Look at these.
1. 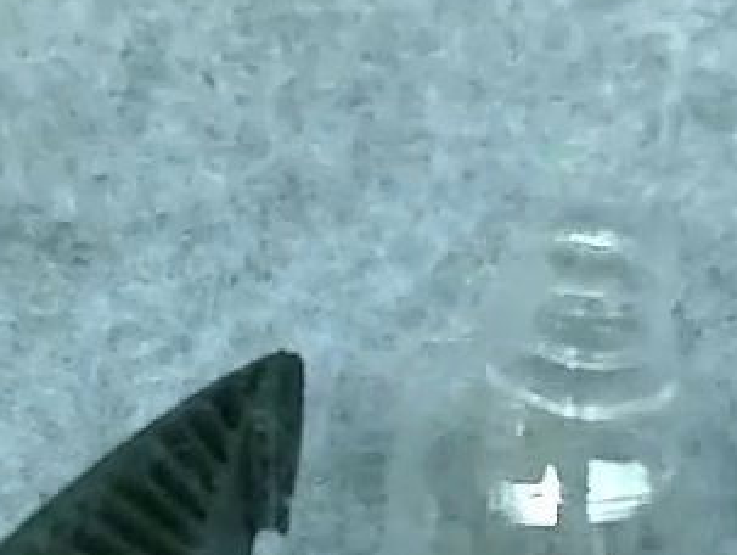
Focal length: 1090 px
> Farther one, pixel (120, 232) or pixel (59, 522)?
pixel (120, 232)
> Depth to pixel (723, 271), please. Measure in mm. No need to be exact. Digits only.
135
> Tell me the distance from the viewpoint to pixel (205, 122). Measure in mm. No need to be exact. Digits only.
129
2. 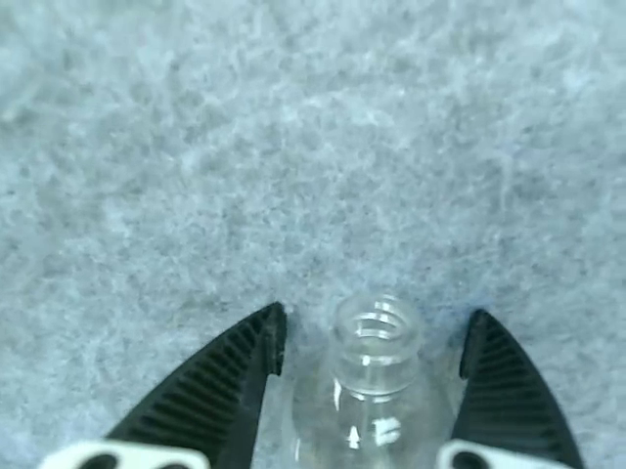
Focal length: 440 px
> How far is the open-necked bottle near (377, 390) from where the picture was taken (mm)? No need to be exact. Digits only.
118
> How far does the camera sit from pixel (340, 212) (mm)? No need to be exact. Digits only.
102
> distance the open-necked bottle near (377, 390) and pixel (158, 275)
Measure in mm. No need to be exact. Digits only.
64
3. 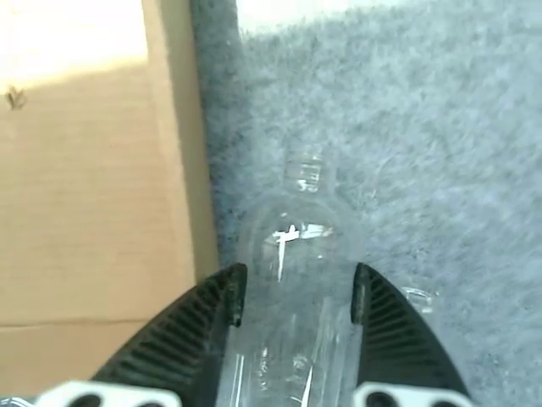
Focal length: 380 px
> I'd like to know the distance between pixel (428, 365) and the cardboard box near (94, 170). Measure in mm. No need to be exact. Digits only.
114
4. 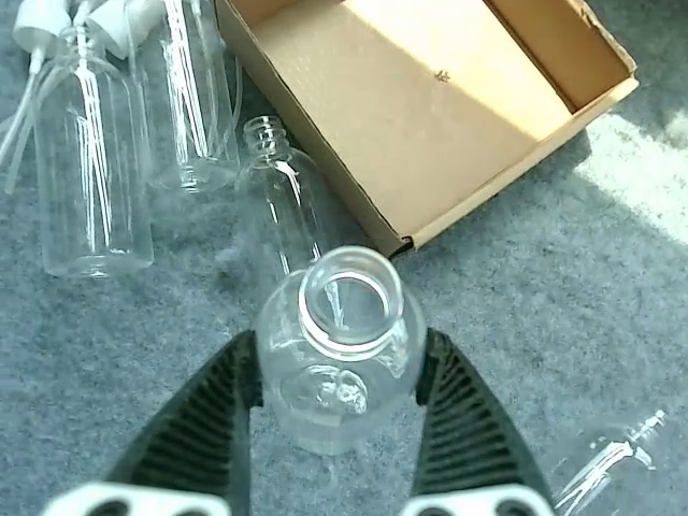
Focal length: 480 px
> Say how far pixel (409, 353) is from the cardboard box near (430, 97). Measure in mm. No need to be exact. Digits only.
188
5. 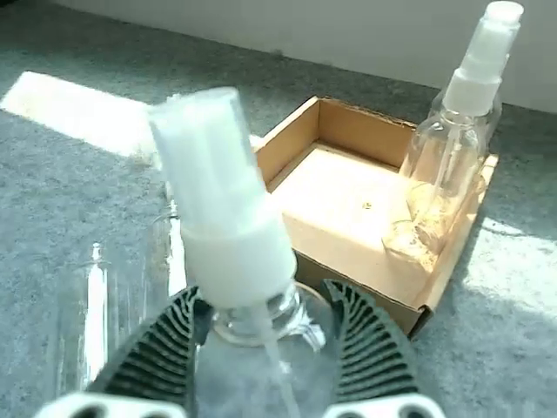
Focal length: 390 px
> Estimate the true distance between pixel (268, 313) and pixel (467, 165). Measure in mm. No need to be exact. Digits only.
166
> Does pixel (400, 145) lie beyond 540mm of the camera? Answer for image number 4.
no
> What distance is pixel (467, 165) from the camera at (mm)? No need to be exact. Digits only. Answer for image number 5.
217
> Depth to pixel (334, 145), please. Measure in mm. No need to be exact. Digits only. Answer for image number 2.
95
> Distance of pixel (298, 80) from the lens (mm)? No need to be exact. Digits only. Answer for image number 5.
443
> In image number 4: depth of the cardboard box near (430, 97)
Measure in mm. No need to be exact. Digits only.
268
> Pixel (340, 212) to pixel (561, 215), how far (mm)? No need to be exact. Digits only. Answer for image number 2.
50
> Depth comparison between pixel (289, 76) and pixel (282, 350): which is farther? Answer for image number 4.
pixel (289, 76)
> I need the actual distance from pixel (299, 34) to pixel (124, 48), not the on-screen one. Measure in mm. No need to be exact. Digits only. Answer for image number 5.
225
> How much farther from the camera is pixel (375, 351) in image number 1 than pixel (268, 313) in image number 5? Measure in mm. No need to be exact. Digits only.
44
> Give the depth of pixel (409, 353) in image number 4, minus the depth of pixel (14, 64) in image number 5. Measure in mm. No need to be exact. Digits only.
-348
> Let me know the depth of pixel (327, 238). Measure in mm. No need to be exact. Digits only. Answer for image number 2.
105
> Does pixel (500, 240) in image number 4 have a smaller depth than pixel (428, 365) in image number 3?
no
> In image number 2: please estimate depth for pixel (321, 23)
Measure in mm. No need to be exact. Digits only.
84
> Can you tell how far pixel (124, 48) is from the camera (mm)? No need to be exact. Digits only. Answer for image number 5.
499
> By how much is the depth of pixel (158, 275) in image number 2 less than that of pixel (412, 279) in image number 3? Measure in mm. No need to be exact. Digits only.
25
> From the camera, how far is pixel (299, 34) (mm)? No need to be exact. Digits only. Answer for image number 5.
460
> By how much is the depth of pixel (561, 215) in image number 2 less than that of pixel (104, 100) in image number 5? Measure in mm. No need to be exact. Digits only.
310
